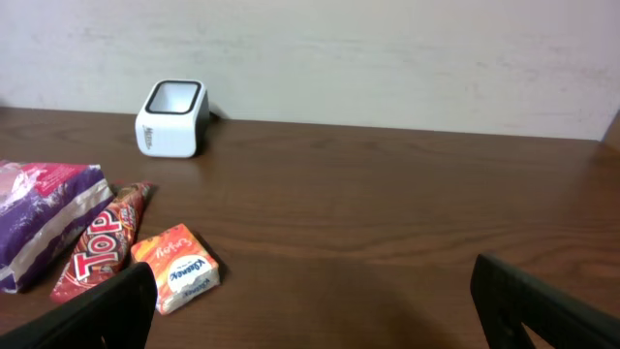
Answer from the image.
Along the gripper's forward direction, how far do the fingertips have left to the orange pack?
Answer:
13.0 cm
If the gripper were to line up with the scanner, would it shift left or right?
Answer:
left
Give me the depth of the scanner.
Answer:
45.4 cm
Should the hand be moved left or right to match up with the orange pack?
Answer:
left
